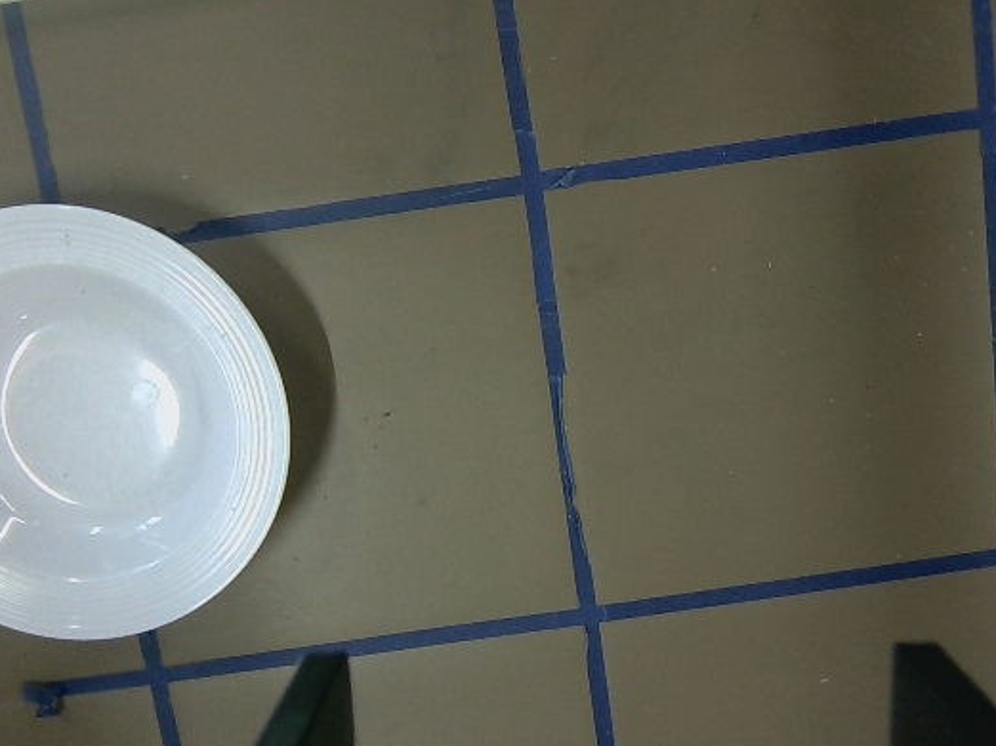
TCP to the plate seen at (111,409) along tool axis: 31.2 centimeters
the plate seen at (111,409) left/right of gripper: Left
